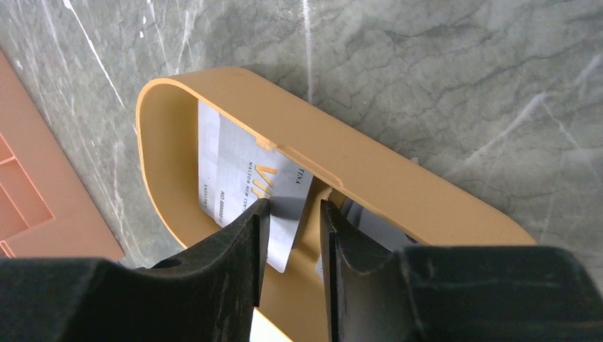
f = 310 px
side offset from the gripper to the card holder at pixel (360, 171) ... Right by 23 millimeters.
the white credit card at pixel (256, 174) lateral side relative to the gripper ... Left.
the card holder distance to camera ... 100 millimeters.
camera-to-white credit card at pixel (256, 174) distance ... 145 millimeters.
